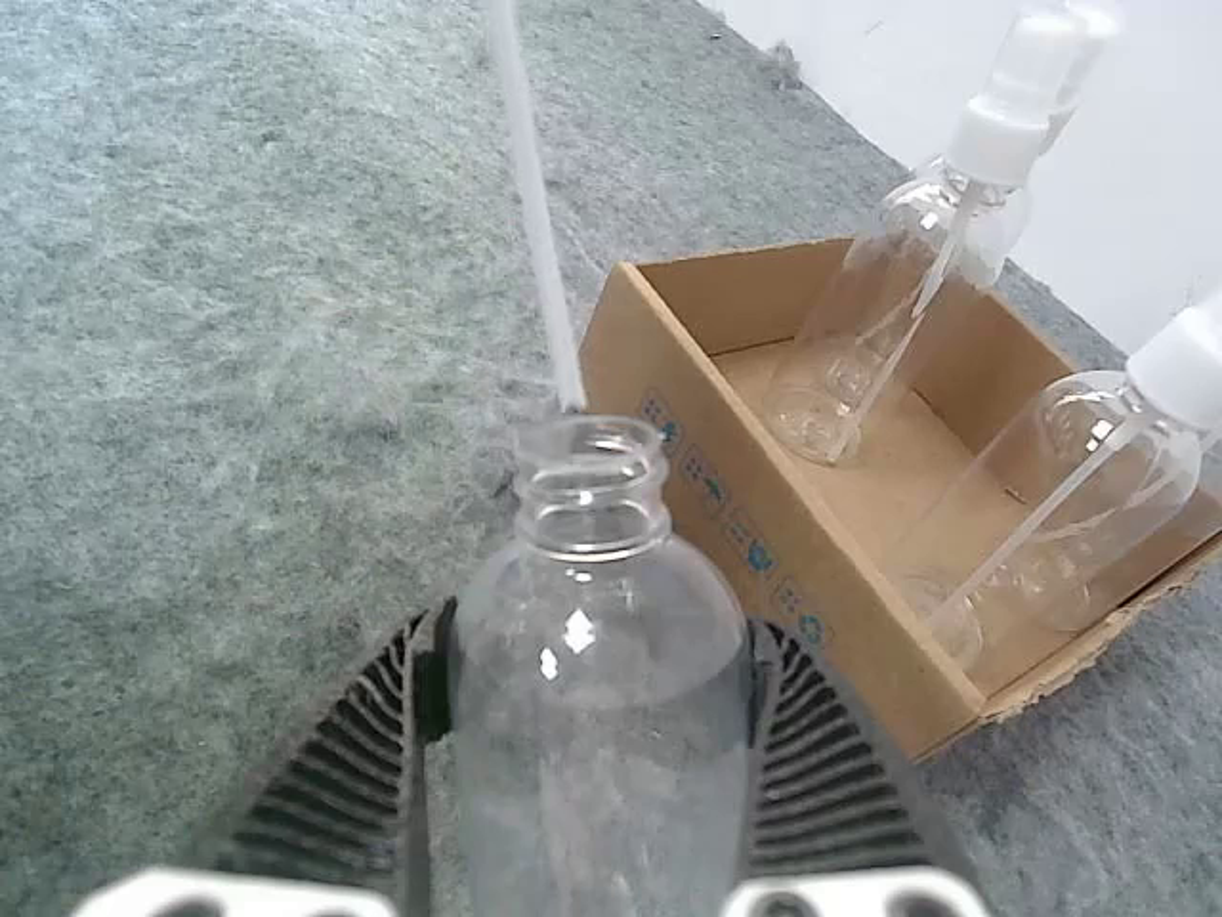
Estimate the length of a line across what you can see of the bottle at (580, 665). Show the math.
True size ≈ 4.1 cm
Opposite edges: (451, 665), (749, 665)
Size in pixels = 749 - 451 = 298 px
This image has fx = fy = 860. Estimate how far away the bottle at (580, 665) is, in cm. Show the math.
Depth = focal length × true size / size in pixels = 860 × 4.1 / 298 = 11.8 cm
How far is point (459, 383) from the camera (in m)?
0.251
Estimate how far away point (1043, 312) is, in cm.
47.8
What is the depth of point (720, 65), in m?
0.546
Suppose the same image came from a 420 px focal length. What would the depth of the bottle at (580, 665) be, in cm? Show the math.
Depth = focal length × true size / size in pixels = 420 × 4.1 / 298 = 5.8 cm
